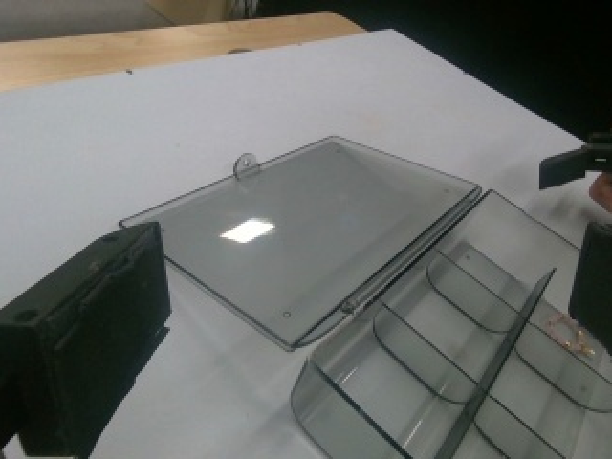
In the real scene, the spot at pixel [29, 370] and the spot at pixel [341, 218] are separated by 225mm, point to point.
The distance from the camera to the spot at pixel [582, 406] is 212mm.
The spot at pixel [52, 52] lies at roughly 358mm from the camera.
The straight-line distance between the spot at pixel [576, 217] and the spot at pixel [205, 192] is 315mm.
